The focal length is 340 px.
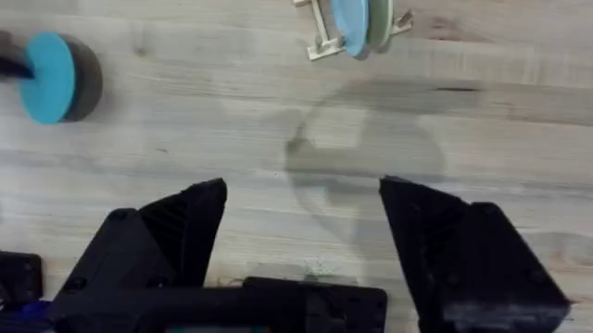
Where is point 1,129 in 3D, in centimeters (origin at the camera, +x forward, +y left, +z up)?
(46.3, 40.9, 4.5)

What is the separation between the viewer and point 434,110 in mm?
431

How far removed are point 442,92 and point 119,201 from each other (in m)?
0.455

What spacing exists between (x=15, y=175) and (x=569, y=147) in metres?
0.741

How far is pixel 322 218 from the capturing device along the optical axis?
459 mm

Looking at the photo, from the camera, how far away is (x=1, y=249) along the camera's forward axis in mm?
490

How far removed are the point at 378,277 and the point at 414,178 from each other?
0.476 feet

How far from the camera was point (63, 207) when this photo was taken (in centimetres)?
47.6

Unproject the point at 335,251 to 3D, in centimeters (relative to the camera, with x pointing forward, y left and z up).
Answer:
(46.5, -4.8, -12.3)

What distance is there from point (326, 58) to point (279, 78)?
0.065m

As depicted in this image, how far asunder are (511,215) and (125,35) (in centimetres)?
55.6

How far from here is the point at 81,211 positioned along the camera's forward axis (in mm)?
475

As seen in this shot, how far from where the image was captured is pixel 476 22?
41.3 centimetres

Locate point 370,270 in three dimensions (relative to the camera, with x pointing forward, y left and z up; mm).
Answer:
(467, -96, -151)

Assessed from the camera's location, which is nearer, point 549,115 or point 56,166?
point 549,115

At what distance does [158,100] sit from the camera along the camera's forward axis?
446mm

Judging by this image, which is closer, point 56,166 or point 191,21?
point 191,21

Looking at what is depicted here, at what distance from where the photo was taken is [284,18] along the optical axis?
0.423m

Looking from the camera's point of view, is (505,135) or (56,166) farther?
(56,166)

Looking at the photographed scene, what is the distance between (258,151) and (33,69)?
30.9cm

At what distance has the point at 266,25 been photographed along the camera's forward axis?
425 millimetres
